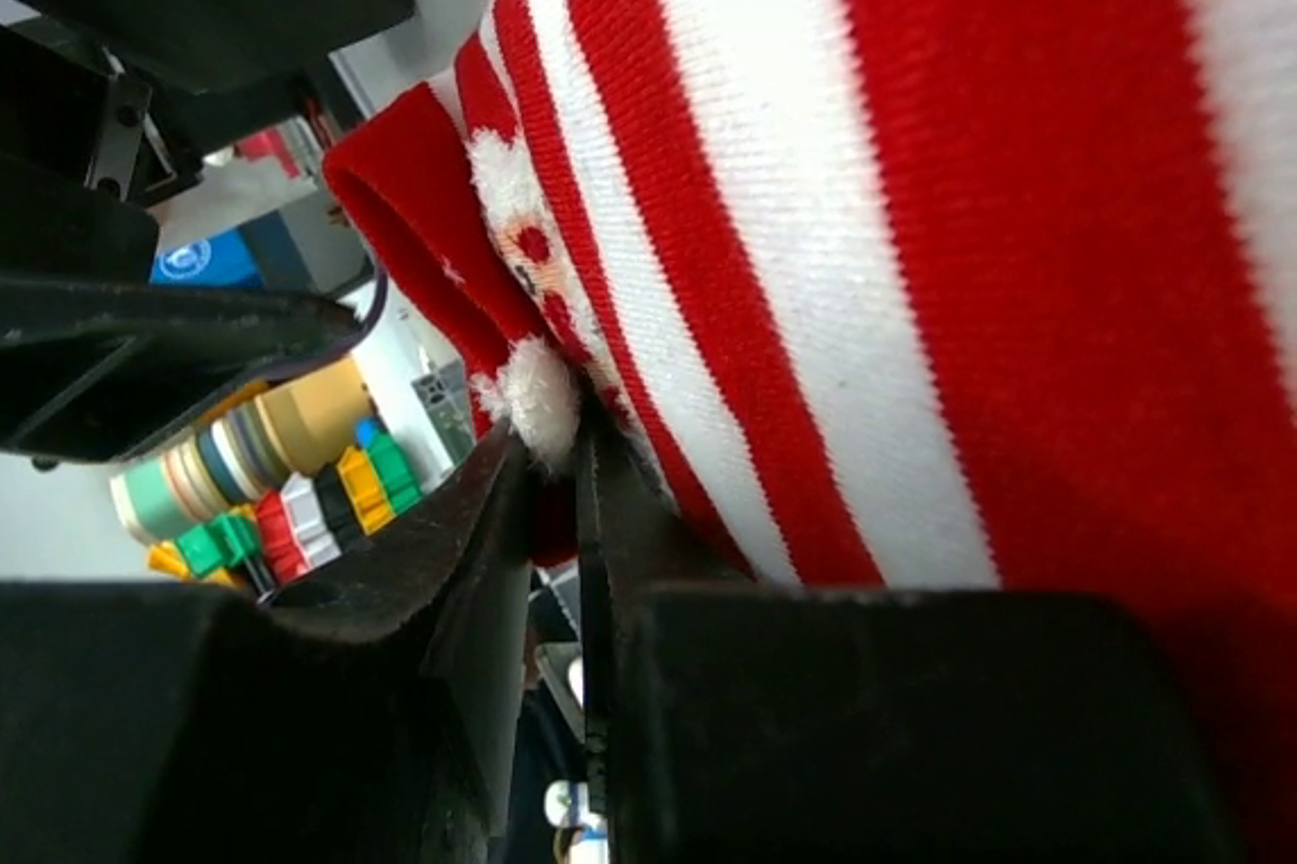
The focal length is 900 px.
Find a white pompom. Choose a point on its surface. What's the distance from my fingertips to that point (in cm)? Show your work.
Where the fingertips would meet: pixel (558, 426), depth ≈ 14.9 cm
White pompom: pixel (540, 400), depth ≈ 12.5 cm
Ahead = object depth - fingertip depth = 12.5 - 14.9 = -2.4 cm
Right of the fingertips ≈ -0.2 cm
Down from the fingertips ≈ -0.7 cm
Distance = √(ahead² + right² + down²) = √((-2.4)² + (-0.2)² + (-0.7)²) = 2.5 cm
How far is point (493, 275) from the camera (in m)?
0.133
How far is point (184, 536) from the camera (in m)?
2.158
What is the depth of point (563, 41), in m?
0.089
